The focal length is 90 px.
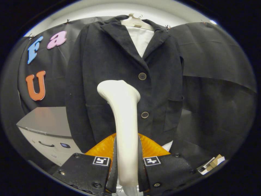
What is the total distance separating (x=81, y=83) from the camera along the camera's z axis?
0.655ft

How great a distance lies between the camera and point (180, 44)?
63.6 cm

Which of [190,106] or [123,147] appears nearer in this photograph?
[123,147]

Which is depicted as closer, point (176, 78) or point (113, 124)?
point (113, 124)

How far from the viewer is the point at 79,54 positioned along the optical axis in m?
0.18

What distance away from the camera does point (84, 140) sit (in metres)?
0.21

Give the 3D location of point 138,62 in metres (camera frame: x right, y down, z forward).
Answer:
(0.022, -0.108, 0.211)

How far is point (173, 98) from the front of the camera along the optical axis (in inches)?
11.12

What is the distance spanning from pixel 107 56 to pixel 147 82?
0.13 m

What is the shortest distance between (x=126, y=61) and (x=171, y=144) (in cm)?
45.7

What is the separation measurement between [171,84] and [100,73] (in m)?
0.22

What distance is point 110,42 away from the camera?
0.615 feet

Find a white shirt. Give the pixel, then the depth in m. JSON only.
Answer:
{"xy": [141, 41], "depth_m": 0.223}

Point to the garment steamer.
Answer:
(123, 114)

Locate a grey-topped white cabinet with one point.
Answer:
(45, 127)

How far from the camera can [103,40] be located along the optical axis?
181mm

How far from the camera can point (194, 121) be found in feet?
2.31

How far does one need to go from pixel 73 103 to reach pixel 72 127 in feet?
0.28

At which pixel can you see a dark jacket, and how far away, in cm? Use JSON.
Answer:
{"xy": [112, 68], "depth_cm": 20.4}

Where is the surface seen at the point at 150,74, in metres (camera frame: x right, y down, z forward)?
(0.057, -0.079, 0.242)

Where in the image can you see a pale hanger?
(137, 23)

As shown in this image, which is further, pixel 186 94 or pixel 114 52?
pixel 186 94
